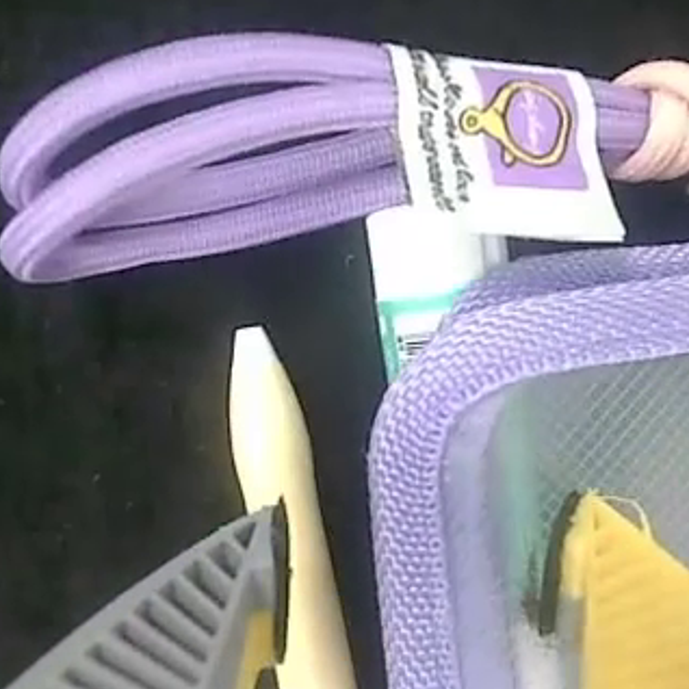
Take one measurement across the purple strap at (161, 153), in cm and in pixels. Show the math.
True size ≈ 5.3 cm
Edges: (2, 181), (394, 113)
Size in pixels = sqrt((394 - 2)^2 + (181 - 113)^2) = 398 px
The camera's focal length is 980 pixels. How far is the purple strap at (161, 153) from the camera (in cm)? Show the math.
Distance = focal length * true size / size in pixels = 980 * 5.3 / 398 = 13.1 cm
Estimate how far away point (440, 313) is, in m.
0.138
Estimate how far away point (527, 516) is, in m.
0.146
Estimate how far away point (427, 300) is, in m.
0.138
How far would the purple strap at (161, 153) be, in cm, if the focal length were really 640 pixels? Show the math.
Distance = focal length * true size / size in pixels = 640 * 5.3 / 398 = 8.5 cm
